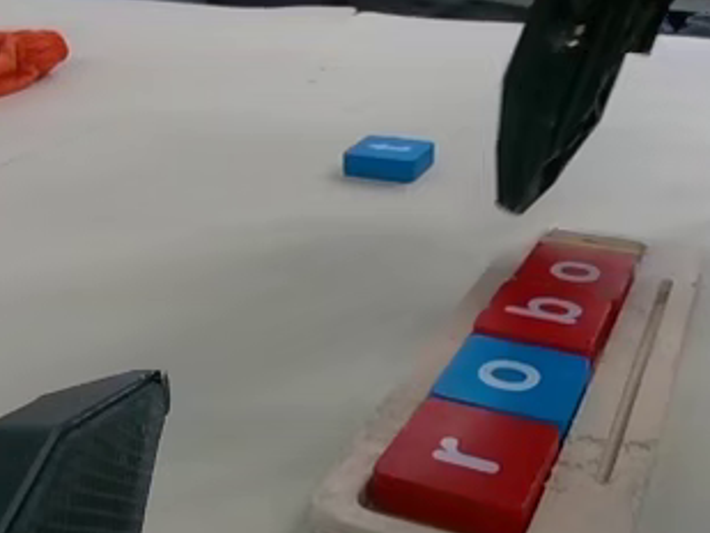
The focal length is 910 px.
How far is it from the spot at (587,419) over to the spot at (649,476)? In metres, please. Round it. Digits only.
0.02
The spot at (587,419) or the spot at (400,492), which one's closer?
spot at (400,492)
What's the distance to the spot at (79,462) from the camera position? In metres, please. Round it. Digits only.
0.08
